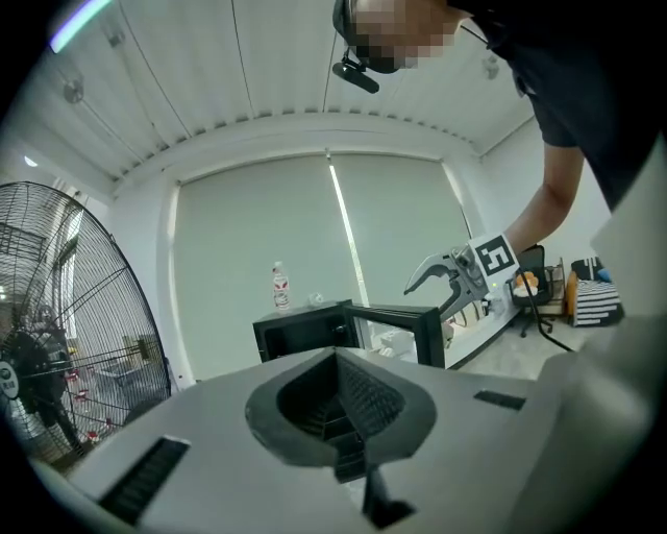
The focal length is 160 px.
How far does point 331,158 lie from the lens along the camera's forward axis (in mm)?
1538

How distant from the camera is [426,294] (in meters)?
1.466

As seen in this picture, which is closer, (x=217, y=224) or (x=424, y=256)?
(x=217, y=224)

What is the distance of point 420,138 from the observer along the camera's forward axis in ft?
5.058

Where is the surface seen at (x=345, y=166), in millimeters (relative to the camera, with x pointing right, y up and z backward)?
(169, 1153, -1541)

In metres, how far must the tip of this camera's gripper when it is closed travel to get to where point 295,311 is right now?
0.587

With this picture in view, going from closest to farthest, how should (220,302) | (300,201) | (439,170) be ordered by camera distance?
(220,302) < (300,201) < (439,170)

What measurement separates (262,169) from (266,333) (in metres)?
1.639

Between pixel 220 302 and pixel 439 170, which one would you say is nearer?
pixel 220 302

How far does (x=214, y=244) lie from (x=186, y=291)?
527 millimetres

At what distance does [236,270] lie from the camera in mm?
1263

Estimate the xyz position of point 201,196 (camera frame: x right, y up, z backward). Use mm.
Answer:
(-1352, 786, -1297)

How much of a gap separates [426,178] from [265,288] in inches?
90.11

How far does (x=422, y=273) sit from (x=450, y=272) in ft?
0.174

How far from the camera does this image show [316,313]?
1.901 feet

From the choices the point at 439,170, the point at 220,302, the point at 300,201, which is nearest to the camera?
the point at 220,302

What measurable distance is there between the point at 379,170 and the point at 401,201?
17.81 inches

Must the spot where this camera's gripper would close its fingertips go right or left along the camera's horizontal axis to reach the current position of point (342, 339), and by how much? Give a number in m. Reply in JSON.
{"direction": "right", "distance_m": 0.044}

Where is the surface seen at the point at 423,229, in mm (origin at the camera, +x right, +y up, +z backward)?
(1032, 454, -1562)

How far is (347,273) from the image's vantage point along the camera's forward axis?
1.387 meters

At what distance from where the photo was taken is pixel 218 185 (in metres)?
1.335

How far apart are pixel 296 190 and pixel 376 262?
1.046m

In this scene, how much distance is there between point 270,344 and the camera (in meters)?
0.558

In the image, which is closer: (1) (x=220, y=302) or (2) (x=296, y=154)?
(1) (x=220, y=302)

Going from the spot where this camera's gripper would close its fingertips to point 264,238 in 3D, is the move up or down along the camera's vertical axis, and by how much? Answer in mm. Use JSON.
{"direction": "up", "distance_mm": 346}

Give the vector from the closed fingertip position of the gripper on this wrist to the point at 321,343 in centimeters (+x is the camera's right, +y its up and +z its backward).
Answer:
(-4.5, -25.8, -53.0)

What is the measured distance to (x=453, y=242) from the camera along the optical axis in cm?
161.0
